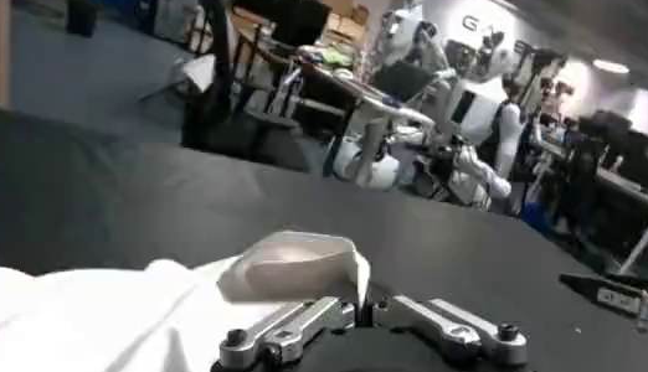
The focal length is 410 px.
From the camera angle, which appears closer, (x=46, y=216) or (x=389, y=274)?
(x=46, y=216)

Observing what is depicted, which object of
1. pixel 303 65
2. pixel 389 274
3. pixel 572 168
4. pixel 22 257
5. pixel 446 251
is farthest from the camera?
pixel 572 168

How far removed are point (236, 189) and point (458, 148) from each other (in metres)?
1.340

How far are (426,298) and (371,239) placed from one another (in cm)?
10.7

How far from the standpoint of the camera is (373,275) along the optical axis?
43.1 cm

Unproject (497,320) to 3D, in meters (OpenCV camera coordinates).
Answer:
(0.187, 0.145, 0.431)

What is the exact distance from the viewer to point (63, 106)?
2625 mm

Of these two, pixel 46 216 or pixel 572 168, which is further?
pixel 572 168

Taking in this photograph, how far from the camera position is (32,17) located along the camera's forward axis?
4248 mm

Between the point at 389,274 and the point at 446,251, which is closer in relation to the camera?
the point at 389,274

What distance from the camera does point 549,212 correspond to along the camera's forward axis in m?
3.383

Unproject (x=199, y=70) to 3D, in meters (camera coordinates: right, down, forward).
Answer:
(-0.960, -0.897, 3.222)

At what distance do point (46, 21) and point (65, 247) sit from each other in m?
5.140

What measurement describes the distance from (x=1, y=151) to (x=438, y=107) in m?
1.998

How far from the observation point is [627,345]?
473 millimetres

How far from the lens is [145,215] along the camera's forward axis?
15.74 inches

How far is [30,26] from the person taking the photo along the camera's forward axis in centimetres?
397.6

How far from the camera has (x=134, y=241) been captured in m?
0.358

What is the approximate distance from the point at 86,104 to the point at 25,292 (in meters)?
2.935

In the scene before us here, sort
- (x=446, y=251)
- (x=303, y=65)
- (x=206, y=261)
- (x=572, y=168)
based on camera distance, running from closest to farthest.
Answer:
(x=206, y=261), (x=446, y=251), (x=303, y=65), (x=572, y=168)

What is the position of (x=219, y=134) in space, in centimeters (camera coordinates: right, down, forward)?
(-40.0, -19.7, 159.5)

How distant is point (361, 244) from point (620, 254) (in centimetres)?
373.9

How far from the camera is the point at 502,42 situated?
1890mm
